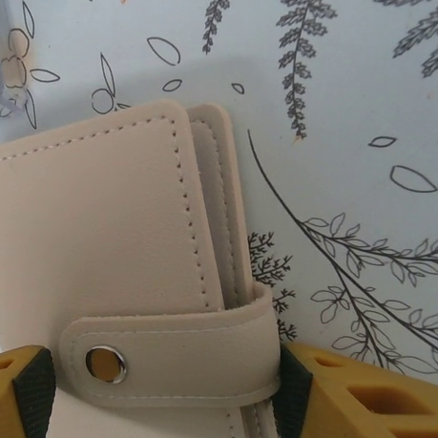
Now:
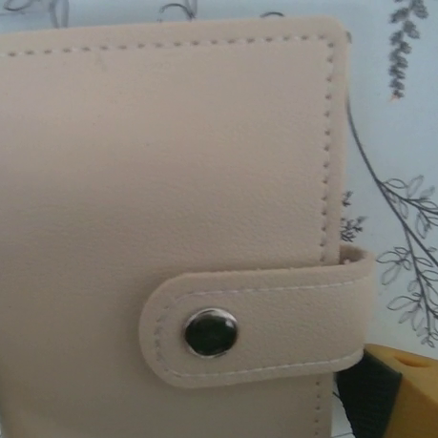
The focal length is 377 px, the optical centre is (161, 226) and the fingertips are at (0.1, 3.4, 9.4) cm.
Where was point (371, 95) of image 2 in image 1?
[274, 140]
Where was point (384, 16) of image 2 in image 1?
[273, 63]
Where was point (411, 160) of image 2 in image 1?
[329, 199]
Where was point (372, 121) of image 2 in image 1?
[280, 164]
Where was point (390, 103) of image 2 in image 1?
[294, 144]
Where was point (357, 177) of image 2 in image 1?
[275, 218]
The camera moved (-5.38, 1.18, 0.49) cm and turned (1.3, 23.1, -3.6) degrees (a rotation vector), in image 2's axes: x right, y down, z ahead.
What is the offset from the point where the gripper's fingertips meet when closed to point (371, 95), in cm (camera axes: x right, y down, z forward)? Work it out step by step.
Same point in image 1: (274, 140)
Lens distortion: small
Without the rotation = (274, 140) rotated by (-1.3, -23.1, 3.6) degrees = (123, 154)
Shift in x = 123 − 371 = -248 px
Pixels from centre = 123 − 161 = -38 px
Depth = (focal length × move right − pixels from centre × move ahead) / shift = (377 × (-5.38) − (-38) × 0.49) / (-248) = (-2028.26 − (-18.62)) / (-248) = -2009.64 / (-248) = 8.1 cm
Right of the camera = (x − centre x) × depth / focal length = (371 − 161) × 8.1 / 377 = 4.5 cm
Down from the camera = (y − centre y) × depth / focal length = (95 − 226) × 8.1 / 377 = -2.8 cm
Offset = (right, down, depth) − fingertips = (4.5, -2.8, 8.1) − (0.1, 3.4, 9.4) = (4.4, -6.2, -1.3) cm
Is that point where the fingertips would close? no
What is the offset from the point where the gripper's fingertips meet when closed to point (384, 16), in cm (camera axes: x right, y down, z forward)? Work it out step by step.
Same point in image 1: (273, 63)
Lens distortion: small
Without the rotation = (273, 63) rotated by (-1.3, -23.1, 3.6) degrees = (127, 82)
Shift in x = 127 − 384 = -257 px
Pixels from centre = 127 − 161 = -34 px
Depth = (focal length × move right − pixels from centre × move ahead) / shift = (377 × (-5.38) − (-34) × 0.49) / (-257) = (-2028.26 − (-16.66)) / (-257) = -2011.6 / (-257) = 7.8 cm
Right of the camera = (x − centre x) × depth / focal length = (384 − 161) × 7.8 / 377 = 4.6 cm
Down from the camera = (y − centre y) × depth / focal length = (16 − 226) × 7.8 / 377 = -4.3 cm
Offset = (right, down, depth) − fingertips = (4.6, -4.3, 7.8) − (0.1, 3.4, 9.4) = (4.5, -7.7, -1.6) cm
Is that point where the fingertips would close? no
